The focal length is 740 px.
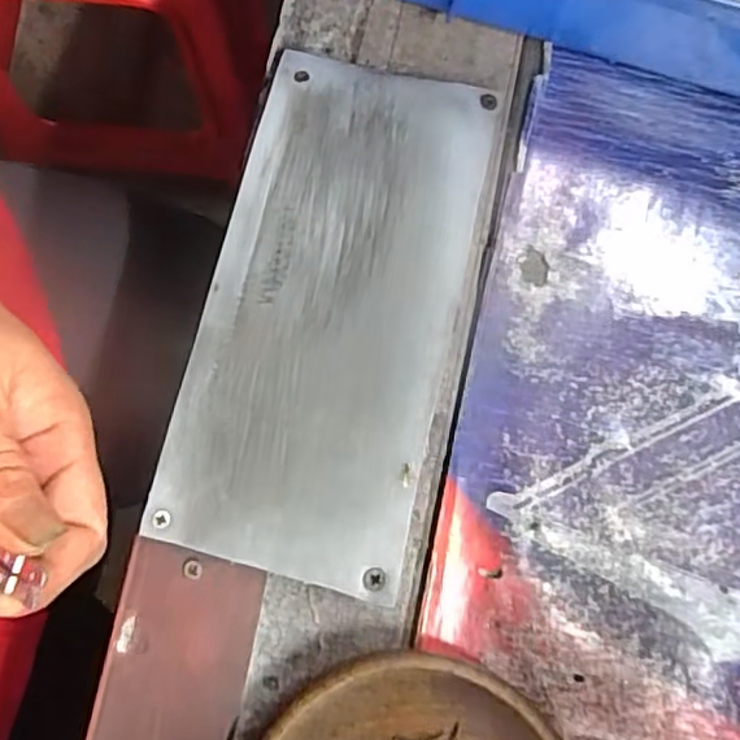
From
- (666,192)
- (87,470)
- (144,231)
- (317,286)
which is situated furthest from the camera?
(144,231)

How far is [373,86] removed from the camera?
11.46 inches

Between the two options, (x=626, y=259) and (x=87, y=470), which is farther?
(x=626, y=259)

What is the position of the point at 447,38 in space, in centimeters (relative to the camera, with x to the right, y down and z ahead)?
(3.2, -14.5, 30.4)

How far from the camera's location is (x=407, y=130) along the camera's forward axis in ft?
0.955

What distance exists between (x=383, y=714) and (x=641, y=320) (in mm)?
174

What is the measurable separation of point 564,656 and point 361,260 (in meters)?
0.160

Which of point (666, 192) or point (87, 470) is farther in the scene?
point (666, 192)

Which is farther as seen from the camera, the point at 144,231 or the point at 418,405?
the point at 144,231

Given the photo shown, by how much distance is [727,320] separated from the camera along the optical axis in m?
0.309

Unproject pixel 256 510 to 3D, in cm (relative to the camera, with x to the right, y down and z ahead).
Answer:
(-4.4, 4.8, 28.0)

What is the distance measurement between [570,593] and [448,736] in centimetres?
6.5

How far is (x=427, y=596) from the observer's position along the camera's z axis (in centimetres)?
29.3

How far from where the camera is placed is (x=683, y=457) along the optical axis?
30.7cm

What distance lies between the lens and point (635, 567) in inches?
11.85

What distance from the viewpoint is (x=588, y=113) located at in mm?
310

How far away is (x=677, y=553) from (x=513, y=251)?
0.127 m

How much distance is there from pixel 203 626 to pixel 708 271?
23.8 centimetres

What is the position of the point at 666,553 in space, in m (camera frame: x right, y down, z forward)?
(0.107, 0.063, 0.303)

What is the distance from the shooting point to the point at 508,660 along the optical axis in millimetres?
294

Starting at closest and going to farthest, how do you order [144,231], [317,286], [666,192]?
[317,286], [666,192], [144,231]

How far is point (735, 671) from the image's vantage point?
301 millimetres

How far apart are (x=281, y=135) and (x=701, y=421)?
0.647 feet
